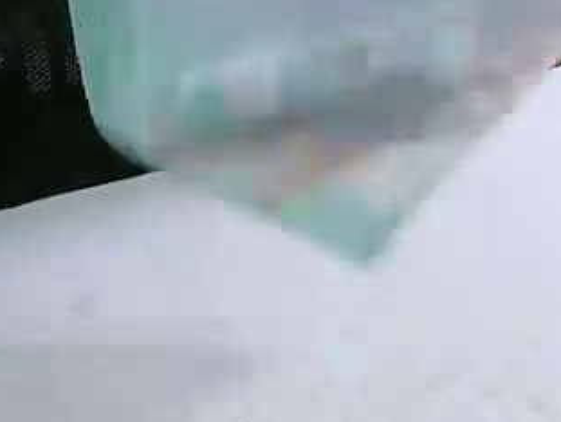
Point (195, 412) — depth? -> About 0.365 m.
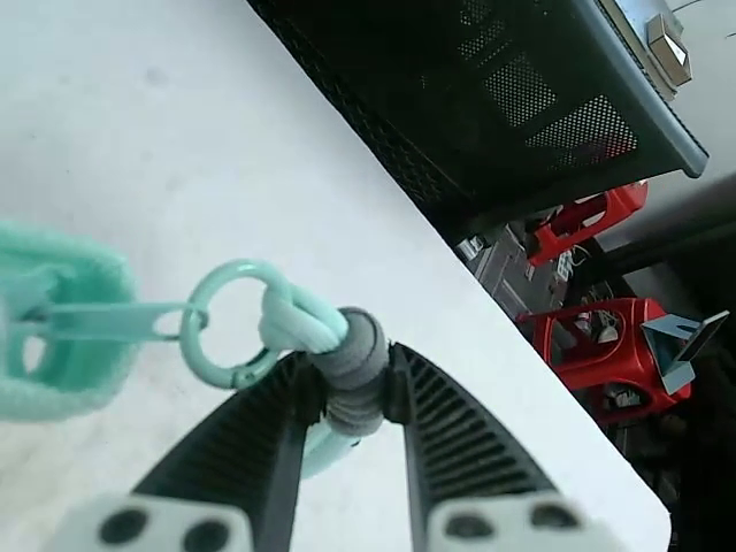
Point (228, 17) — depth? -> About 0.373 m.
